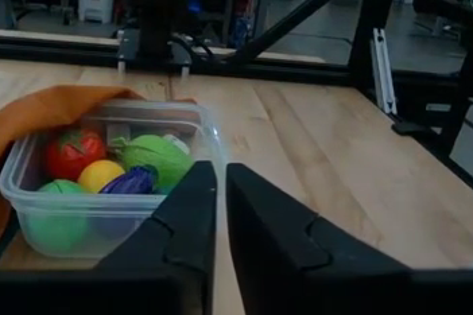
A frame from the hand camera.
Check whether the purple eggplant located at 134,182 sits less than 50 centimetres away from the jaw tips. yes
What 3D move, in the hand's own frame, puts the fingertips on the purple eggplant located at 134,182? left by 4.6 centimetres, down by 10.9 centimetres, forward by 19.9 centimetres
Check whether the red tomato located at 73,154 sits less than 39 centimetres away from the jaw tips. yes
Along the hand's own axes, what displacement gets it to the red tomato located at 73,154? left by 10.4 centimetres, down by 10.9 centimetres, forward by 24.7 centimetres
